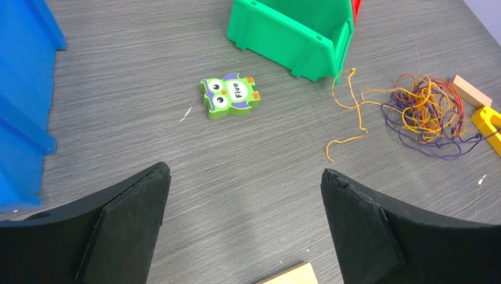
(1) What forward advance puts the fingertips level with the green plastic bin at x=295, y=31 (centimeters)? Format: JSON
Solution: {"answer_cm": 21.9}
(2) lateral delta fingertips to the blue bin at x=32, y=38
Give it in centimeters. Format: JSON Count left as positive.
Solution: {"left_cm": 21.3}
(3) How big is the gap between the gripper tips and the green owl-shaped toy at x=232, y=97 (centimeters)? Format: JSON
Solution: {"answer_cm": 18.6}
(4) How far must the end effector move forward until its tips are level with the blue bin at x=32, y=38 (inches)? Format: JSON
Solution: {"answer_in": 6.3}
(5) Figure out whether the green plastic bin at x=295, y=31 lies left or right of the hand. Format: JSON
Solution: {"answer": "right"}
